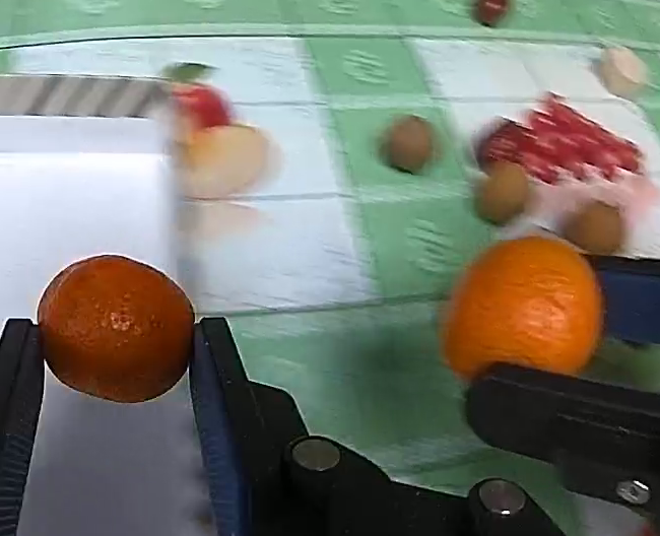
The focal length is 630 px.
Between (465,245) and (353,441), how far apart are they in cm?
9.0

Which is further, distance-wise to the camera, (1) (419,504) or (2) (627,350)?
(2) (627,350)

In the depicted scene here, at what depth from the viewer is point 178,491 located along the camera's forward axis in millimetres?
167

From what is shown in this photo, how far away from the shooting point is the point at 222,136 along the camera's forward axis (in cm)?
24.3

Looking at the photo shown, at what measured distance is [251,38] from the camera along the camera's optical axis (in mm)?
278

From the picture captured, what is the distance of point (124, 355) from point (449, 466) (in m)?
0.126

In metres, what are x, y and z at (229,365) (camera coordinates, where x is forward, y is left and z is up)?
(0.107, 0.017, -0.017)

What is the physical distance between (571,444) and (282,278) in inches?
5.25

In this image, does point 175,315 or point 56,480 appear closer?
point 175,315

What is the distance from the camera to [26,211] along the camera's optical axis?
199 mm

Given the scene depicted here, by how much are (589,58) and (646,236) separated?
0.120m

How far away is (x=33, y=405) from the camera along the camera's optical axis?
9.9 centimetres

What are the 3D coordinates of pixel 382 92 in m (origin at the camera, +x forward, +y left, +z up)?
(0.275, -0.026, 0.077)

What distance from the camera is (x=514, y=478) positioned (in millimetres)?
197

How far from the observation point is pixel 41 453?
0.160 metres

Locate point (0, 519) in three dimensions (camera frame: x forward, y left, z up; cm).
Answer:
(7.1, 4.1, -3.6)

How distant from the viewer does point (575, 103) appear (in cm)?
30.5

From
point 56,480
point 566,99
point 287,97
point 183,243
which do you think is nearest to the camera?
point 56,480

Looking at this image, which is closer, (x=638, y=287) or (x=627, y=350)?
(x=638, y=287)

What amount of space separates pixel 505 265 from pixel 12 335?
93mm

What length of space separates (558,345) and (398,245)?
126mm

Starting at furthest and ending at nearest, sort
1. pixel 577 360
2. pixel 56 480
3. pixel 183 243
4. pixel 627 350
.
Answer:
pixel 627 350
pixel 183 243
pixel 56 480
pixel 577 360

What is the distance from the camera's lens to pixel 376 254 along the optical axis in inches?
9.10
